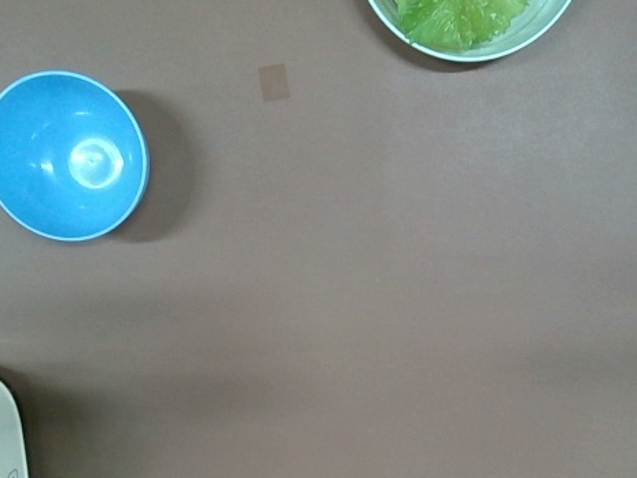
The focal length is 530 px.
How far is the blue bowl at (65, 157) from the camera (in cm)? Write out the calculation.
Physical size ≈ 13.5 cm
Opposite edges: (64, 72), (64, 239)
Apparent size = 239 - 72 = 167 px
Depth = focal length × physical size / apparent size = 530 × 13.5 / 167 = 42.8 cm
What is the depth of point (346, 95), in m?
0.477
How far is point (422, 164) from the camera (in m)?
0.489
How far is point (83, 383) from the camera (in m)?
0.525
